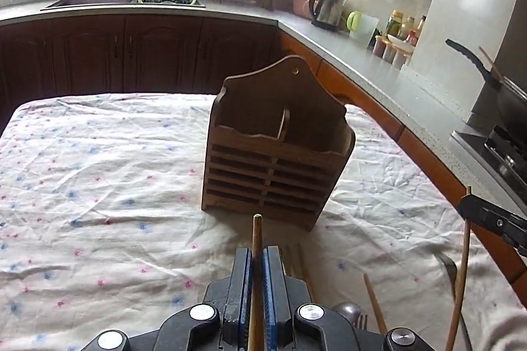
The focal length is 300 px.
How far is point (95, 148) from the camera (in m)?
0.39
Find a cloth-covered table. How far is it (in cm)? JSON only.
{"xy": [83, 200], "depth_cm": 31.9}
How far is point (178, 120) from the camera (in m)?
0.49
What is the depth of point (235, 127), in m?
0.34
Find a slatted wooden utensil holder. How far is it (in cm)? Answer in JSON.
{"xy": [277, 156], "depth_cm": 30.0}
